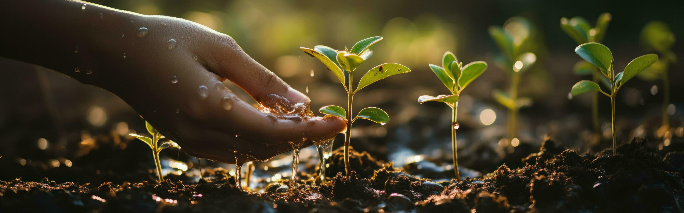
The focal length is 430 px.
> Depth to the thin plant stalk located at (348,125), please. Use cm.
It's roughly 33.5 centimeters from the lens.
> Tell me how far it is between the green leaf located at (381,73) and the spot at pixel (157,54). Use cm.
Around 16.2 centimeters, point to point.
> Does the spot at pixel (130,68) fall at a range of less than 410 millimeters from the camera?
yes
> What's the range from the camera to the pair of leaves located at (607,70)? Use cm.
Depth: 31.6 centimeters.
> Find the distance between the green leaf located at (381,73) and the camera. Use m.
It's about 0.313 meters away.
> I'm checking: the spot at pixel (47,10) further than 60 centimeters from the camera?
no
